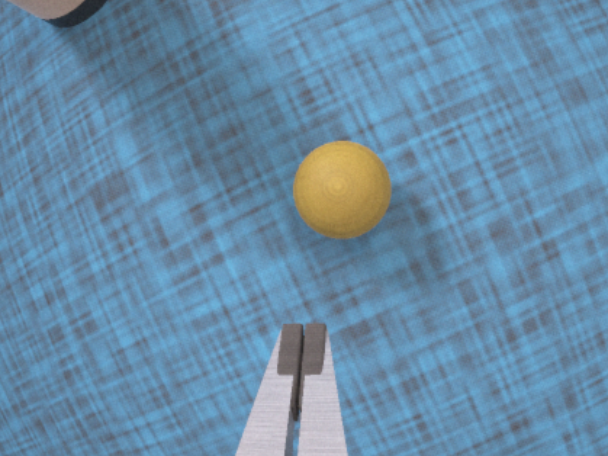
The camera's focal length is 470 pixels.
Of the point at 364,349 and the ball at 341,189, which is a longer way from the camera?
the point at 364,349
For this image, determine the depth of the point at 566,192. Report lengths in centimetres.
19.2 cm
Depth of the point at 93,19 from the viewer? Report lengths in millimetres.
232 mm
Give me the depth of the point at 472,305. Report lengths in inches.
7.9 in
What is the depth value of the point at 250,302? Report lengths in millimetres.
218 mm
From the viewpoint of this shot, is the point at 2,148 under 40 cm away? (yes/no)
yes
